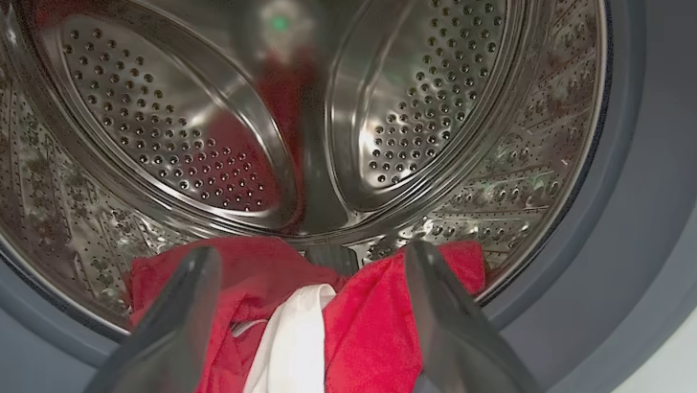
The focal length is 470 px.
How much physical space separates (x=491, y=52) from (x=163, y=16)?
0.321 metres

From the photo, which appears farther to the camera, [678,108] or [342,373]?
[342,373]

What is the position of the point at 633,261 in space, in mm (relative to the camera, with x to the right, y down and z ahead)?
(113, 26, 187)

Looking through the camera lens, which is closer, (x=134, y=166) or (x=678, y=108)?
(x=678, y=108)

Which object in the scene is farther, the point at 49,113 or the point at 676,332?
the point at 49,113

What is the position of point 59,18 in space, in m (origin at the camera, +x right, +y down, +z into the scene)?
(-0.284, -0.175, 0.445)

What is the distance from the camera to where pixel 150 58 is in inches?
18.56

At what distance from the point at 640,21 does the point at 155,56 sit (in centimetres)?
43.4

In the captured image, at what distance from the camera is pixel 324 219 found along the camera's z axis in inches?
22.43

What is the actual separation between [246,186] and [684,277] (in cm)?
45.1

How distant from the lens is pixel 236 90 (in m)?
0.487

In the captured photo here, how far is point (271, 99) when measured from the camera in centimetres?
49.2

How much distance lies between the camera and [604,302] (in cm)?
19.8

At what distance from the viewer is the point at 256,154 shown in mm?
526

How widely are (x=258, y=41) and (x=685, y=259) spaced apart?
0.402m

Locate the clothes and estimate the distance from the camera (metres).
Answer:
[280,368], 0.247 metres

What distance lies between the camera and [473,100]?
1.616 feet

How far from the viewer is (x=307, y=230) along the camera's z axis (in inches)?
22.86
